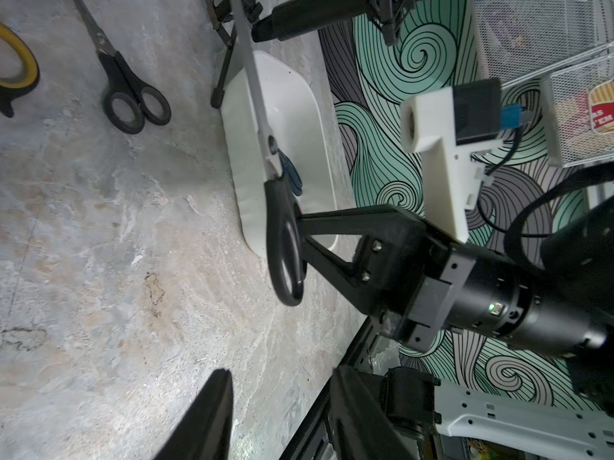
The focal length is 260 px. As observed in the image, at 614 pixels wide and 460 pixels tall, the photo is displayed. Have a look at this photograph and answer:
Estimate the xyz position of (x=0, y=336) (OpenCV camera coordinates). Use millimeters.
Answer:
(-193, 63, 142)

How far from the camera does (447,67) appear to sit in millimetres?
586

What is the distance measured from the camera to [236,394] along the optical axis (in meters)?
0.28

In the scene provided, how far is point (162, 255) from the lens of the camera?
0.24m

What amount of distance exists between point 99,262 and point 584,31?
72.9 cm

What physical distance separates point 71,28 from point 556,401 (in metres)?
1.01

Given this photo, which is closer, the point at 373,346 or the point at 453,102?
the point at 453,102

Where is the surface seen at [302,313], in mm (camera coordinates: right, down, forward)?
(-9, 125, 410)

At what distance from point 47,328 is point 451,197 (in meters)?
0.28

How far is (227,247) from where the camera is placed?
0.997ft

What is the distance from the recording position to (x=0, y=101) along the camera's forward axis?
153mm

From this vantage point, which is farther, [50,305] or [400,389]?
[400,389]

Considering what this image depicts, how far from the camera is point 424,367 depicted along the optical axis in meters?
0.75

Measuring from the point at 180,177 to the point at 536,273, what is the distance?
11.98 inches

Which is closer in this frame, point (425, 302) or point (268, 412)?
point (425, 302)

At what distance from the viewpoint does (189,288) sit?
25.4 centimetres

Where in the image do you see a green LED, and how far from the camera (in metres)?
(492,307), 0.175 metres

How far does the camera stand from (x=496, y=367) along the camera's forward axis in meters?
0.67
